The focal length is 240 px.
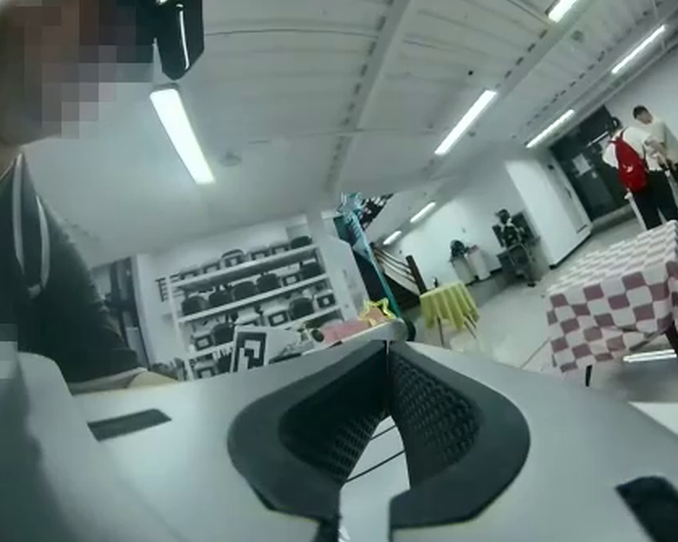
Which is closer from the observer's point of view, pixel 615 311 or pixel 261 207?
pixel 615 311

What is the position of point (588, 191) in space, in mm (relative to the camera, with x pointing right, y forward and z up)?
(5778, 3662, 1609)

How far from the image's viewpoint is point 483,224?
4.318m

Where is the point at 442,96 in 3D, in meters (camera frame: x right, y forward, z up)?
(1.263, 2.415, 2.229)

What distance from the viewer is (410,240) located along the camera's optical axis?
574.6 centimetres

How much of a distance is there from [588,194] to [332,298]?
6211 millimetres

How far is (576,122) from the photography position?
317.8 centimetres

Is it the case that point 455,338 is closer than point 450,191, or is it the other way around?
point 455,338

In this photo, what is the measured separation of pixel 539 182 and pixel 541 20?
339.4 cm

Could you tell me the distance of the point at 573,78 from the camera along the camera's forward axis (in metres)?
2.137

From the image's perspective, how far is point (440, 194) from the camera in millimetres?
4806

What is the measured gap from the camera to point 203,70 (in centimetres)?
147.4

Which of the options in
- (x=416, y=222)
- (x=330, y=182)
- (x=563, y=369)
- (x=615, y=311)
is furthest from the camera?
(x=416, y=222)

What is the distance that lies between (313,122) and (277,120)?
407mm

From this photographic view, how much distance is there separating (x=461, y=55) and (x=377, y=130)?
1389 millimetres

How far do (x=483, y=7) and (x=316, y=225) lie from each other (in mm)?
3650

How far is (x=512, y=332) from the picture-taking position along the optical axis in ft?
7.716

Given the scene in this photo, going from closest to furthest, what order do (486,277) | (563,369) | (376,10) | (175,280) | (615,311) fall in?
(615,311) → (563,369) → (376,10) → (175,280) → (486,277)

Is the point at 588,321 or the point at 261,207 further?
the point at 261,207

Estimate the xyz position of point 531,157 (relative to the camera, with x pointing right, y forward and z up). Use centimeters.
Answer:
(411.7, 382.7, 233.8)

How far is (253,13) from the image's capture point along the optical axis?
1.128 m

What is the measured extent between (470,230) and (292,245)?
360.6 cm

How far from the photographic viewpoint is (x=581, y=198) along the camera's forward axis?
389.5 centimetres
